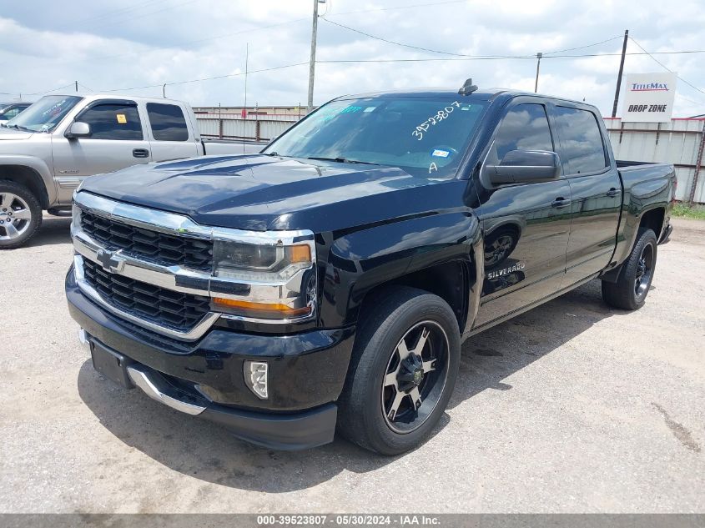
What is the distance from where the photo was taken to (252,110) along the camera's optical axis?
141ft

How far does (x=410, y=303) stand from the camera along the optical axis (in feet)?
9.71

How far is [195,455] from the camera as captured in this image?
3051 mm

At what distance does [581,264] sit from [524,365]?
0.96 meters

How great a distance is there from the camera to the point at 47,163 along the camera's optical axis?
24.6 ft

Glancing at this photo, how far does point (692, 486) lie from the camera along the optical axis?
304 centimetres

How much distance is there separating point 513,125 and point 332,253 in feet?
6.42

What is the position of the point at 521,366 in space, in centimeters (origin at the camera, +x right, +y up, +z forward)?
(126, -77, 448)

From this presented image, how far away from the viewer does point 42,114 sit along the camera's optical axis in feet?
26.5

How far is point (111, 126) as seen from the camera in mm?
8148

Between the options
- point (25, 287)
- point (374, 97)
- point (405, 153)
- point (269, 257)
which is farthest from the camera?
point (25, 287)

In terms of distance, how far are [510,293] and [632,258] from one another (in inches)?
101

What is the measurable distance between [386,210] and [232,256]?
806 millimetres

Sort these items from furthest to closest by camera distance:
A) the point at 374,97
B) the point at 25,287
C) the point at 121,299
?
the point at 25,287, the point at 374,97, the point at 121,299

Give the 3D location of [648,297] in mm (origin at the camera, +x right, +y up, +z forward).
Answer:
(3341, -376, 6754)

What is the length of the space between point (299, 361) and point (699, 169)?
16208mm

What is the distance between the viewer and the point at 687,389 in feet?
13.9

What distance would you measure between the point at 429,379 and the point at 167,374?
1.43 m

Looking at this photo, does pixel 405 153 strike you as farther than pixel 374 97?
No

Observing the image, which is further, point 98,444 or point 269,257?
point 98,444

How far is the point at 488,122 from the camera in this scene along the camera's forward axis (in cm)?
371

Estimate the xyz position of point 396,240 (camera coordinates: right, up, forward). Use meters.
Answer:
(0.21, 0.11, 2.85)

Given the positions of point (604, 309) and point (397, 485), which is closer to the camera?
point (397, 485)
